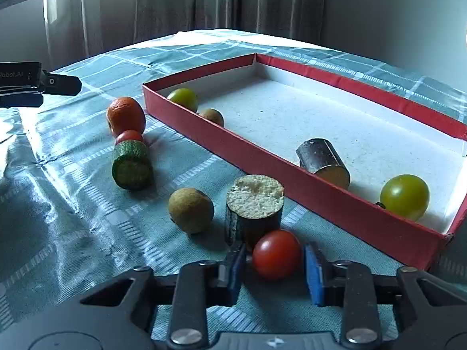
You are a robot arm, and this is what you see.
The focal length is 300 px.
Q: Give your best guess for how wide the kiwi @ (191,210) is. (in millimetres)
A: 31
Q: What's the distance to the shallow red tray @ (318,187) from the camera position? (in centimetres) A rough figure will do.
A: 18
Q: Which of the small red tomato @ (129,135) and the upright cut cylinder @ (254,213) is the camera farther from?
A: small red tomato
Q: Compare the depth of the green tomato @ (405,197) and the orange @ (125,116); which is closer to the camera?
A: green tomato
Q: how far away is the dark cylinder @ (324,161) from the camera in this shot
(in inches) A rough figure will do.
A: 8
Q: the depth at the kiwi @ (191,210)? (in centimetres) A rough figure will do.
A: 17
